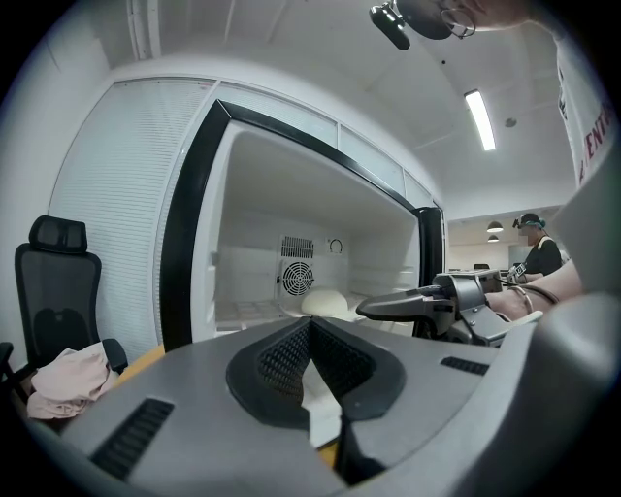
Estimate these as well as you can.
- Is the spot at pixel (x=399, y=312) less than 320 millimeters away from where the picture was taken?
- Yes.
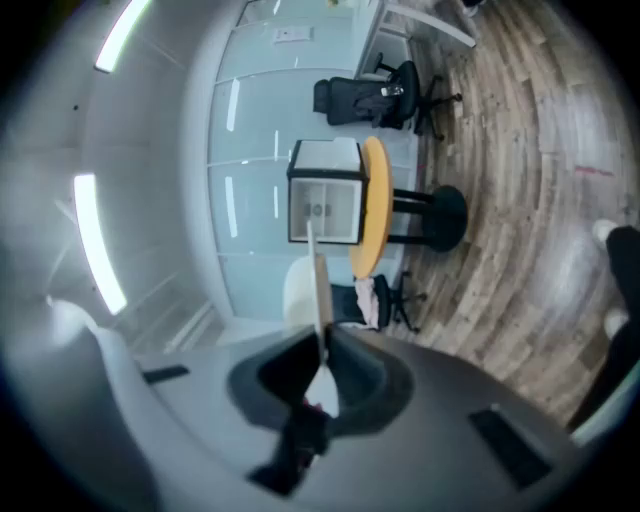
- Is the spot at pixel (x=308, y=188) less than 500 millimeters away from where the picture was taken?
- No.
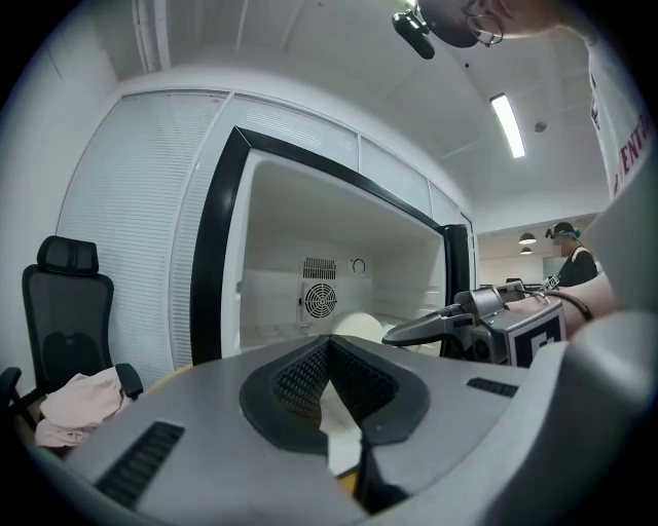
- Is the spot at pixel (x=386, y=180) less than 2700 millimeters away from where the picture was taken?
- Yes.
